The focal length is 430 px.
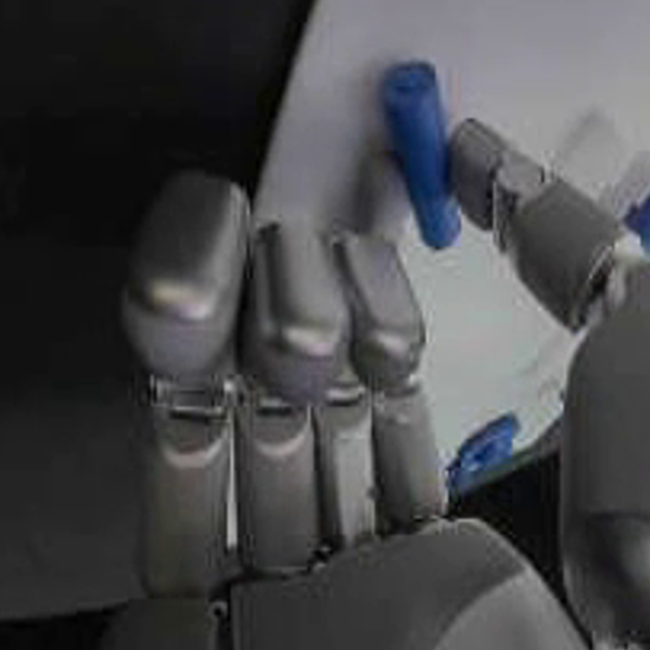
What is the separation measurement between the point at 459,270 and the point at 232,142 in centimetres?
10.4

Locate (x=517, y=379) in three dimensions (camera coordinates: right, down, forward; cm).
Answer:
(13.4, 3.3, 28.3)

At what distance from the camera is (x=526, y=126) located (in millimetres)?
128

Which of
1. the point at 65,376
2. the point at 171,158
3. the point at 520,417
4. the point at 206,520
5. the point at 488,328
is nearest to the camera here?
the point at 206,520

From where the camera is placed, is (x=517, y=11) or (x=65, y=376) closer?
(x=517, y=11)

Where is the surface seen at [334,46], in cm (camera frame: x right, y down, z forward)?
(0.0, -5.4, 9.7)

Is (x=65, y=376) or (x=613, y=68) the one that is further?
(x=65, y=376)

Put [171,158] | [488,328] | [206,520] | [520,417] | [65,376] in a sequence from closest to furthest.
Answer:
[206,520]
[171,158]
[65,376]
[488,328]
[520,417]

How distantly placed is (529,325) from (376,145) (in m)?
0.156

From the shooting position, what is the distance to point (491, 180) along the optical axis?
0.104 m

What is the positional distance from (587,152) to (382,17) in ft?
0.345

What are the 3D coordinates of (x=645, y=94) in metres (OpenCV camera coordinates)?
(0.125, -0.075, 0.129)

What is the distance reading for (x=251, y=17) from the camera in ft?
0.301

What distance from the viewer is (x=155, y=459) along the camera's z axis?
0.083 metres

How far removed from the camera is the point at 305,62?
9.8 centimetres

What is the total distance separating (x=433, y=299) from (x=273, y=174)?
92 millimetres

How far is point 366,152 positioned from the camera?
0.122 metres

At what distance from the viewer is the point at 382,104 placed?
0.364 feet

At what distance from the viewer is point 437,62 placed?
10.5 centimetres

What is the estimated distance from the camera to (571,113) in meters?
0.128

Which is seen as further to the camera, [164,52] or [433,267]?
[433,267]

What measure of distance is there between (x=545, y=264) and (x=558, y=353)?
0.202 m

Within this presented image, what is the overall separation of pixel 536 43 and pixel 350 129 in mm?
61
